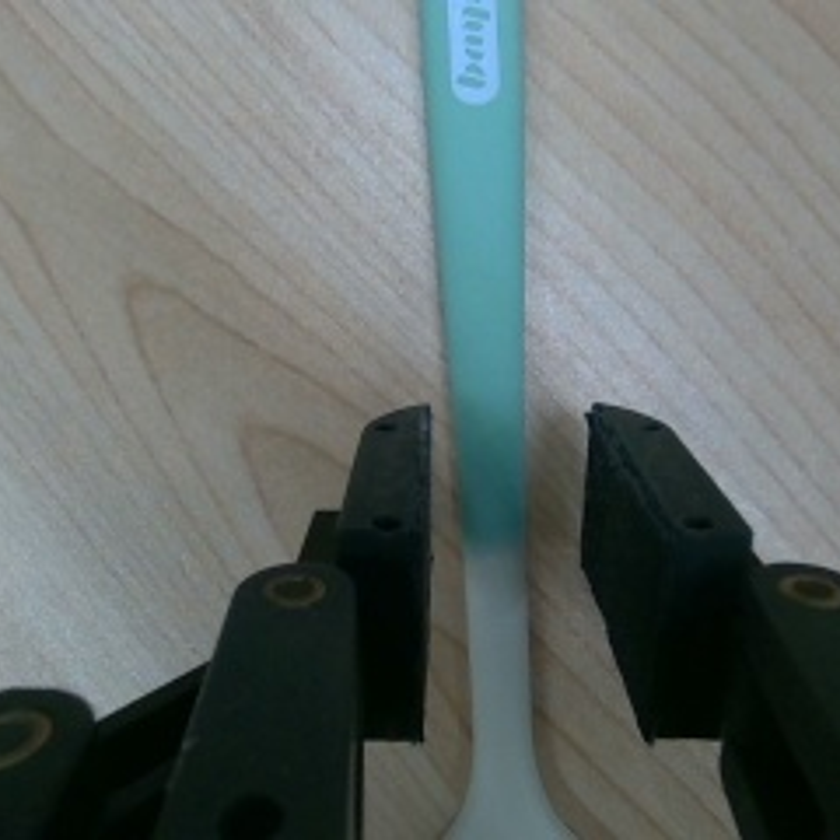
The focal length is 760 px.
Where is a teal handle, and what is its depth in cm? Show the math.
Position in the image: (491, 383)
Edge pixels: (443, 276), (523, 271)
Apparent size = √((523 - 443)² + (276 - 271)²) = 80 px
True size ≈ 1.2 cm
Depth = focal length · true size / apparent size = 760 · 1.2 / 80 = 11.4 cm
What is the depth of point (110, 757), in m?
0.06
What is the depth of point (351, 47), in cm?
11.6
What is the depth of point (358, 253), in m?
0.12
